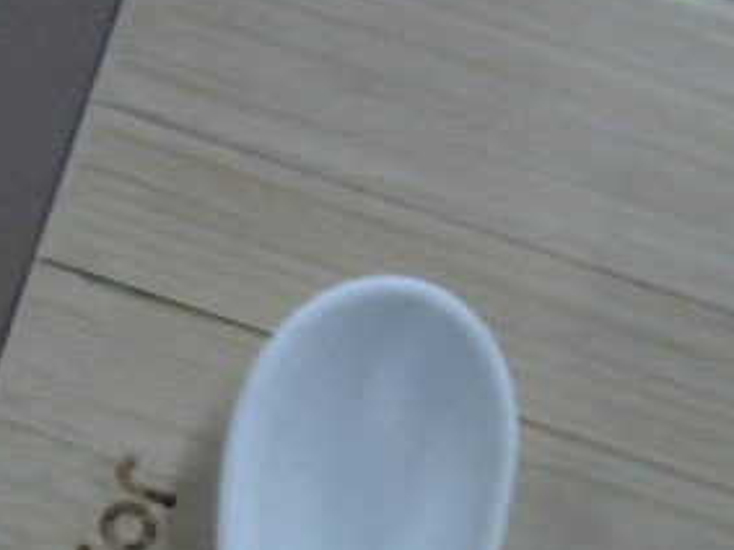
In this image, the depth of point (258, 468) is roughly 15.2 cm.
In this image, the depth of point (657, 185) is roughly 16.5 cm.
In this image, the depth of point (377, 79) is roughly 16.4 cm.
